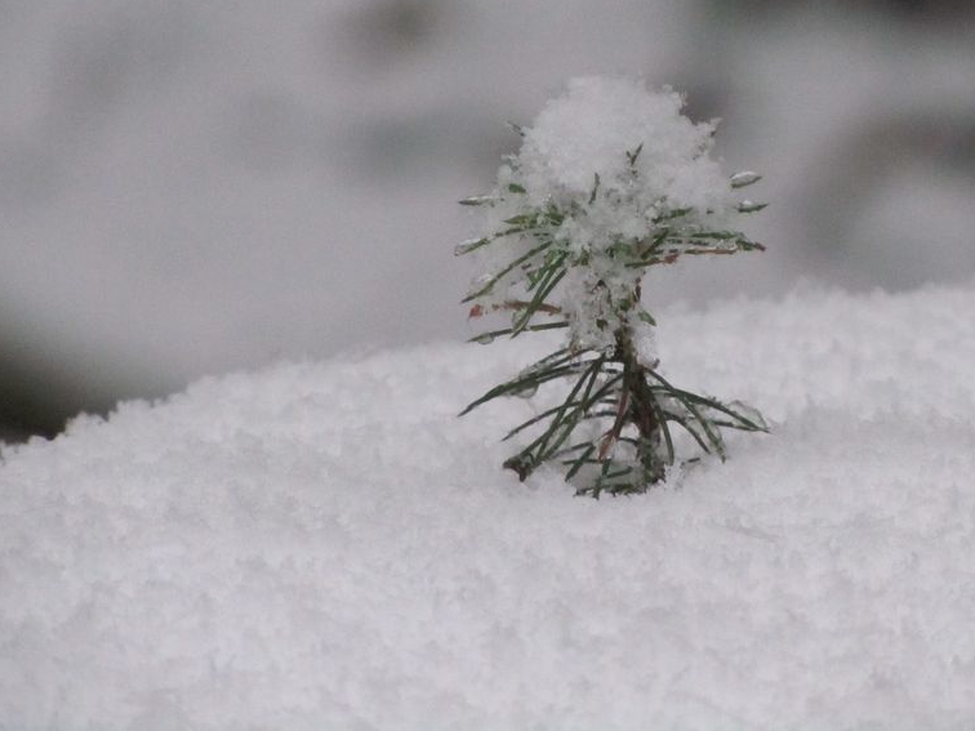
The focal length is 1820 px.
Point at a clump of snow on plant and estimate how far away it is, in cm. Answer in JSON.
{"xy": [608, 197], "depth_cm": 37.2}
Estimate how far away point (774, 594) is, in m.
0.333
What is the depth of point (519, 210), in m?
0.375
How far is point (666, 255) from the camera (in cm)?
38.0
